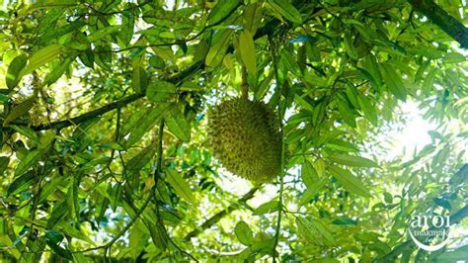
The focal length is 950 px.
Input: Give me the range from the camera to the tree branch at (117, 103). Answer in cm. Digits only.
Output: 238.2
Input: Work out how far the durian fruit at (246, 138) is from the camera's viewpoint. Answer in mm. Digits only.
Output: 2568
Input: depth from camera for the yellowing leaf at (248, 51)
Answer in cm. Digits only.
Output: 202.0
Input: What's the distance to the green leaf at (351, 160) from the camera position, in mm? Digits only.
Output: 2388
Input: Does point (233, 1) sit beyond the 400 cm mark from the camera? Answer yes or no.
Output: No
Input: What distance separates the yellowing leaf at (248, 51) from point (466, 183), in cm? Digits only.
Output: 89.8
